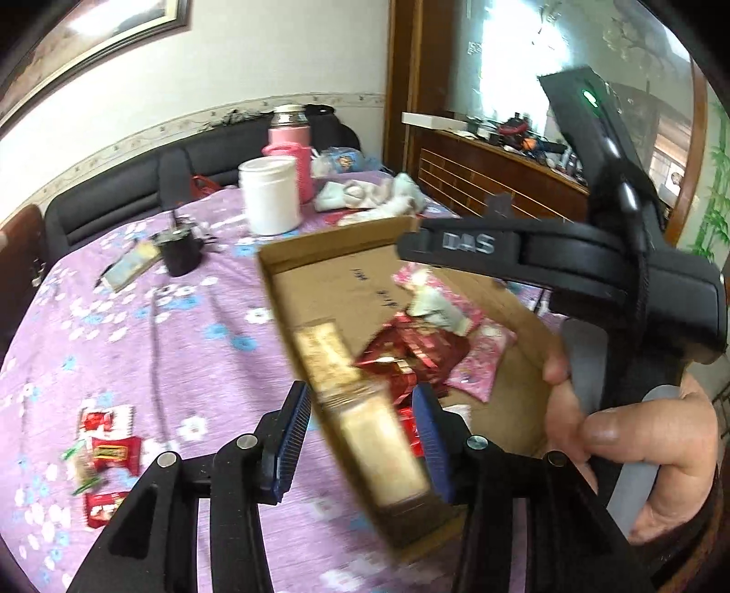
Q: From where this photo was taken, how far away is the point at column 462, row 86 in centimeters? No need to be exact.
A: 100
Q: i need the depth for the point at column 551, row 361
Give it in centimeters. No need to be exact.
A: 10
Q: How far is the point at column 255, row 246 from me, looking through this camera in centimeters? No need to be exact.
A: 37
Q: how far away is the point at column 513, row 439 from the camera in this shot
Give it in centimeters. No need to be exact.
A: 18
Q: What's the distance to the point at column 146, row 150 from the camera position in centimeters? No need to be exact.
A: 99
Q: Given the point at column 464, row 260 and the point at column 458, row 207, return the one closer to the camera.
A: point at column 464, row 260
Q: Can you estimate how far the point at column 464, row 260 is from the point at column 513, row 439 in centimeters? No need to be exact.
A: 16
